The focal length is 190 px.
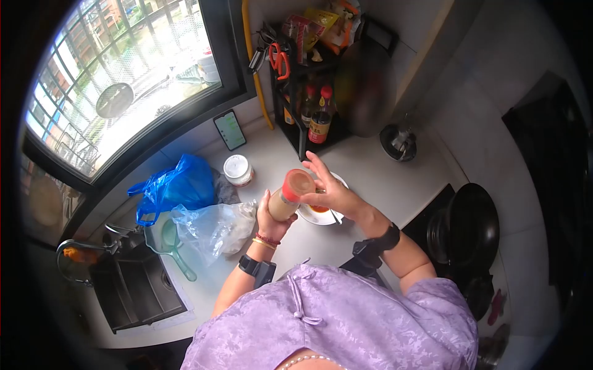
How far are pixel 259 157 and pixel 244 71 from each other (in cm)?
32.6

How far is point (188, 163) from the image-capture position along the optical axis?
0.450m

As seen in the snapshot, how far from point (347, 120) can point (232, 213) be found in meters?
0.527

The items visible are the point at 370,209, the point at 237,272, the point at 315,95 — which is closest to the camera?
the point at 370,209

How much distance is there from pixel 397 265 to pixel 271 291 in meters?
0.244

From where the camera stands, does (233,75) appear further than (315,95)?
No

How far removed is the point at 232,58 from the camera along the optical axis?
40.8 cm

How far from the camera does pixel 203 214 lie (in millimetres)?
448

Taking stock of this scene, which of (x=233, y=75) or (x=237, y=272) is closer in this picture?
(x=237, y=272)

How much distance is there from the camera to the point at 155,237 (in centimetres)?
53.6

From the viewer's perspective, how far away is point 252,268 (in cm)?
36.4

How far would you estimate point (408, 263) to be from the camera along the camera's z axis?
31.0 centimetres

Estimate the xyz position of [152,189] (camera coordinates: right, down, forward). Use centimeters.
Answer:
(-39.4, 2.1, 35.6)

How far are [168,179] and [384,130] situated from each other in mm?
751

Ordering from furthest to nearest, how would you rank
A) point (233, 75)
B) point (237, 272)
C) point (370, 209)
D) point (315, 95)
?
point (315, 95) > point (233, 75) > point (237, 272) > point (370, 209)

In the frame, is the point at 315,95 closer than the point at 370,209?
No

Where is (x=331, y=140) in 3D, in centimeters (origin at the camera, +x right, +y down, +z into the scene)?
(7.9, -14.9, 68.4)

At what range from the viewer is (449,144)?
725 mm

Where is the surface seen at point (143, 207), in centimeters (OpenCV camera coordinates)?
(-46.4, 7.4, 37.4)

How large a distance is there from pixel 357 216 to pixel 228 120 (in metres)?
0.514

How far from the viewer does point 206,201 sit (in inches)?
21.42

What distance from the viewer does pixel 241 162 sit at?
59.1cm

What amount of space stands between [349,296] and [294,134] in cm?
57.3
